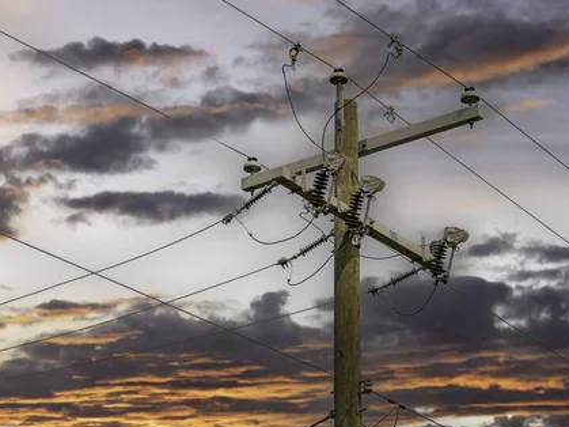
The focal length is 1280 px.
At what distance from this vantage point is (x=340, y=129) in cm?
2220

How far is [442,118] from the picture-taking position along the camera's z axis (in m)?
21.8

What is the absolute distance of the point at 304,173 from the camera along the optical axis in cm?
2193

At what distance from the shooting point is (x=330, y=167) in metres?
20.9

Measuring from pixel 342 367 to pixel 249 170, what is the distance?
11.6 feet

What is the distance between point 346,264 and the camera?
21.1m

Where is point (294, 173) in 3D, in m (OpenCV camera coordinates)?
(0.15, -0.65, 20.87)

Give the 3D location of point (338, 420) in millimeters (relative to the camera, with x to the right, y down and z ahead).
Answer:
(865, 3298, 20377)

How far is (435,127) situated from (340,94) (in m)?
1.80

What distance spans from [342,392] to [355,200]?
3.16 m

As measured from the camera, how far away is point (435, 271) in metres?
23.2

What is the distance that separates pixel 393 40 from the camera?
76.4 ft

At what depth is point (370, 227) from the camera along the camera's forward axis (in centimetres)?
2152

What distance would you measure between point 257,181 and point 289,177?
0.68m

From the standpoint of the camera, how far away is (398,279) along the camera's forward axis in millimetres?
23733

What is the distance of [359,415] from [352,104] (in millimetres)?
5532

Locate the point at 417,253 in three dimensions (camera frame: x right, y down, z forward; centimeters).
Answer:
(240, 72, 2305)
